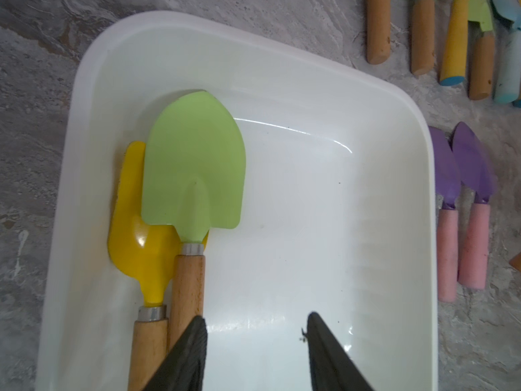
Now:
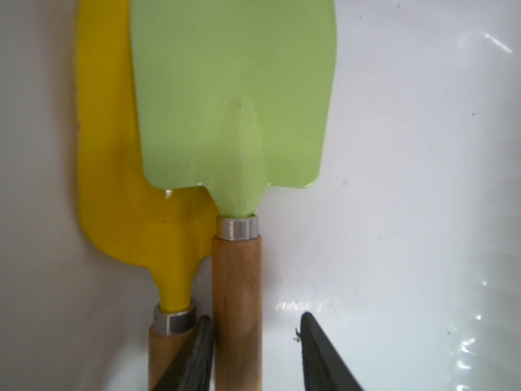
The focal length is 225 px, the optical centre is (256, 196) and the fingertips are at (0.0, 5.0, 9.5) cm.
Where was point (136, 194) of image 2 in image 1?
[137, 234]
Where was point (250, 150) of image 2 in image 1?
[201, 207]
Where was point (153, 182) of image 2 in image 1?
[145, 220]
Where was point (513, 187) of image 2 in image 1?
[363, 226]
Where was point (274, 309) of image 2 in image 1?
[215, 306]
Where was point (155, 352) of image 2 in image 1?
[138, 333]
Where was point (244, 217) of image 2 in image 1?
[195, 242]
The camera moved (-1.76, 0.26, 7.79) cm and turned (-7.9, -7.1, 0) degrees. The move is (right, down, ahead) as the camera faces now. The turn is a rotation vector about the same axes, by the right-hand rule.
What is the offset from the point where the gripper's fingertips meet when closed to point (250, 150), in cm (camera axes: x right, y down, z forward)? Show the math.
Match in image 1: (201, 207)
Lens distortion: small, but non-square pixels can throw off triangulation
Depth ~ 8.2 cm
Right of the camera = (x - centre x) * depth / focal length = (250 - 256) * 8.2 / 225 = -0.2 cm
Down from the camera = (y - centre y) * depth / focal length = (150 - 196) * 8.2 / 225 = -1.7 cm
From the fingertips = (right, down, depth) - fingertips = (-0.2, -1.7, 8.2) - (0.0, 5.0, 9.5) = (-0.2, -6.7, -1.3) cm
Between the fingers? no
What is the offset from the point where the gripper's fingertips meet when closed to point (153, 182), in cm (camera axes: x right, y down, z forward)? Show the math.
Match in image 1: (145, 220)
Lens distortion: small
Without the rotation = (145, 220) rotated by (7.9, 7.1, 0) degrees = (178, 188)
Shift in x = 178 - 153 = 25 px
Pixels from centre = 178 - 256 = -78 px
Depth = (focal length * move right - pixels from centre * move ahead) / shift = (225 * (-1.76) - (-78) * 7.79) / 25 = (-396 - (-607.62)) / 25 = 211.62 / 25 = 8.5 cm
Right of the camera = (x - centre x) * depth / focal length = (153 - 256) * 8.5 / 225 = -3.9 cm
Down from the camera = (y - centre y) * depth / focal length = (182 - 196) * 8.5 / 225 = -0.5 cm
From the fingertips = (right, down, depth) - fingertips = (-3.9, -0.5, 8.5) - (0.0, 5.0, 9.5) = (-3.9, -5.5, -1.0) cm
Between the fingers? no
